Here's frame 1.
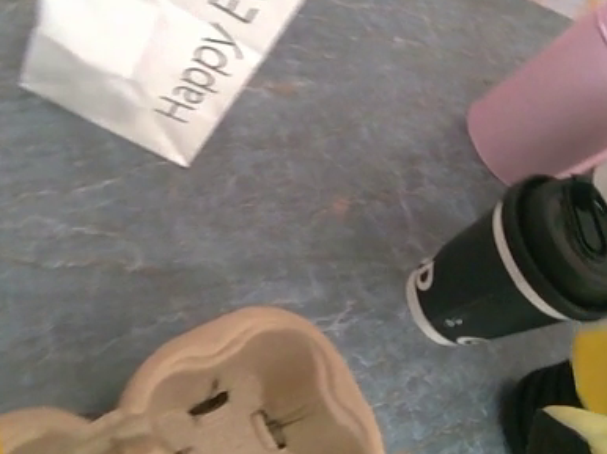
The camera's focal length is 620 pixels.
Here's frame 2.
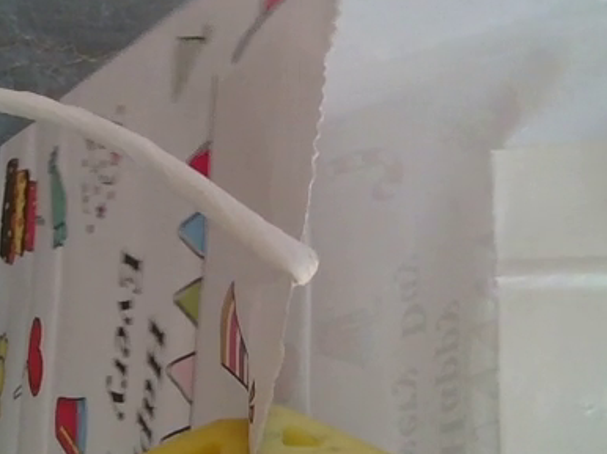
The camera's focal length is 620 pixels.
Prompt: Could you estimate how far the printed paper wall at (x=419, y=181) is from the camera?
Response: 0.219 m

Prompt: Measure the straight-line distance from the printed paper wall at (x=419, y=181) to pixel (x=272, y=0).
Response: 0.132 m

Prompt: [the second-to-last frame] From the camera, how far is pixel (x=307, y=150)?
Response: 0.448 m

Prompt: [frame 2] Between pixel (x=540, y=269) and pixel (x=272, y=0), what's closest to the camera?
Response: pixel (x=272, y=0)

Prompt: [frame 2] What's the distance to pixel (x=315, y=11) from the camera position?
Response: 0.087 m

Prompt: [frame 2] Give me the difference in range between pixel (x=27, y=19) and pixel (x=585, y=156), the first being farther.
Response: 0.143 m

